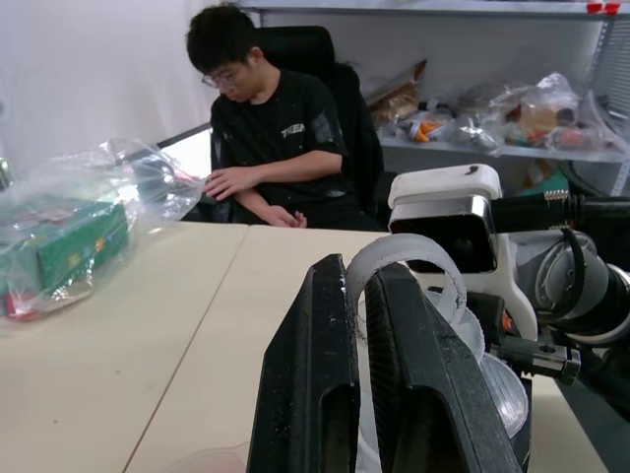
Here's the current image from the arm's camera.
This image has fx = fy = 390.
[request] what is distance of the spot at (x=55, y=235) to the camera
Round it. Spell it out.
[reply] Eighteen inches.
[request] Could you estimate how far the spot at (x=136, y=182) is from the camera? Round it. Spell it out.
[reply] Twenty-four inches.
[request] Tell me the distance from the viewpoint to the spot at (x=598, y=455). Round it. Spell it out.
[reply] Thirteen inches.
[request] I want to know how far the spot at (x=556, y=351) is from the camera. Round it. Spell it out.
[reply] Six inches.
